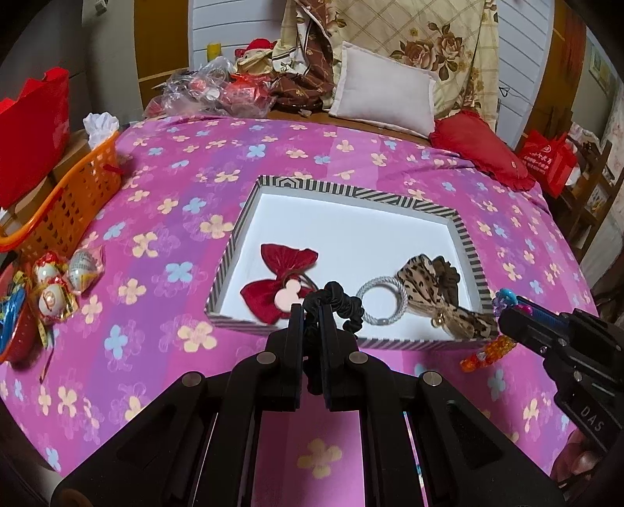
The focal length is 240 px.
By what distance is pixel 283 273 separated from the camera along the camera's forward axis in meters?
0.256

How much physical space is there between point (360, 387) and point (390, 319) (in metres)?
0.203

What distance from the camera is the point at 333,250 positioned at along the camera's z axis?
311 mm

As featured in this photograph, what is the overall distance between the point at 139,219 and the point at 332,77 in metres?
0.816

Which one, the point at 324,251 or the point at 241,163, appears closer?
the point at 324,251

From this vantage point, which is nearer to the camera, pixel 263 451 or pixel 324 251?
pixel 263 451

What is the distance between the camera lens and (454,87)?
2.262ft

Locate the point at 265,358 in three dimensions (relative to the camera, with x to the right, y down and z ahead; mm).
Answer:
(-15, 36, 78)

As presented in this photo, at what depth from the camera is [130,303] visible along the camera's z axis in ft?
0.766

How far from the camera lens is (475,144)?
59.9cm

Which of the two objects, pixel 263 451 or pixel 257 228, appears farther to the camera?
pixel 257 228

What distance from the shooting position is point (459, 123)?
0.667 metres

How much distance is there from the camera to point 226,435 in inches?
1.79

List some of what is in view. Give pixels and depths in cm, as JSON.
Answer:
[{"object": "striped-rim white tray", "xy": [351, 191], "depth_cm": 35.0}]

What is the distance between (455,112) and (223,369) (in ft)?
3.826

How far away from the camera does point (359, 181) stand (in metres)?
0.404

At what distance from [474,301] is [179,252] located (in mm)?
405

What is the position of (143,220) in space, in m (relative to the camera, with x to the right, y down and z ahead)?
(-0.267, -0.056, 0.321)
